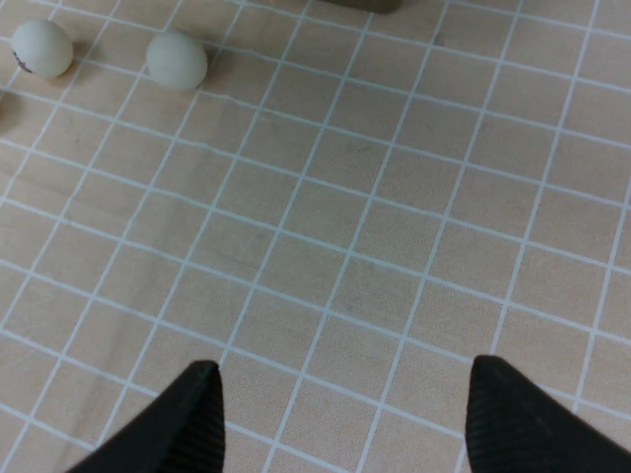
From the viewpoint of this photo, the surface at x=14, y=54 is 42 centimeters away.
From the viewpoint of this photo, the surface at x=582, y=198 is 35 centimeters away.
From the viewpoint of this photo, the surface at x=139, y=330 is 36 centimeters away.
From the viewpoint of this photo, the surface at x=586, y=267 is 34 centimeters away.
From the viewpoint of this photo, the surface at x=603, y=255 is 34 centimeters away.
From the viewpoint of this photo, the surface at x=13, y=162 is 42 centimeters away.
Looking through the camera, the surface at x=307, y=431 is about 33 centimeters away.
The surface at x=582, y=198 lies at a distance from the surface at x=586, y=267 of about 4 centimeters.
